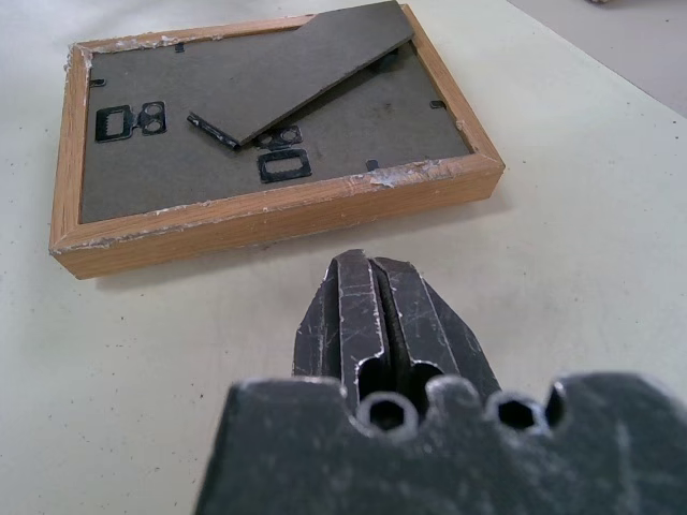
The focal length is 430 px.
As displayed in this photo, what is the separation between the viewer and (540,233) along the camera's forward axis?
169 mm

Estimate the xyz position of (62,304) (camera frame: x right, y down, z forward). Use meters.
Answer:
(-0.092, 0.016, 0.141)

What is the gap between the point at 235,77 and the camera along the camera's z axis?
18.4cm

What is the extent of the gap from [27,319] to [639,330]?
206 mm

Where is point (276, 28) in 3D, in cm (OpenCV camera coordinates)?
(-3.1, -11.4, 20.9)

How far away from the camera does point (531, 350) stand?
0.458 feet

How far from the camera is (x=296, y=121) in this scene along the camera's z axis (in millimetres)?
172

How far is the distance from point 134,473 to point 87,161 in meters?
0.109

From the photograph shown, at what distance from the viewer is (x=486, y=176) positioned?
161mm

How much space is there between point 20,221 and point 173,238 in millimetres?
68

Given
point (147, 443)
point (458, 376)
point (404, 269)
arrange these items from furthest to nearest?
point (147, 443) > point (404, 269) > point (458, 376)

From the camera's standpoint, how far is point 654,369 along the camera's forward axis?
13.6 cm

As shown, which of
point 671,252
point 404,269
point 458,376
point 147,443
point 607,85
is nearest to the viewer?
point 458,376

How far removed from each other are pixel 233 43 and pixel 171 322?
14.1cm

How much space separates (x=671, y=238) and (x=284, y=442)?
0.187 meters

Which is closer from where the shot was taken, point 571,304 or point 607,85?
point 571,304

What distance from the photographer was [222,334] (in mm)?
138

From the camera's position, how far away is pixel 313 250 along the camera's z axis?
6.19 inches

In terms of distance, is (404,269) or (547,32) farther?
(547,32)

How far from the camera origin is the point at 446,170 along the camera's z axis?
0.158 metres

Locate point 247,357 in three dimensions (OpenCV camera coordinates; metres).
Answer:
(-0.029, 0.032, 0.134)
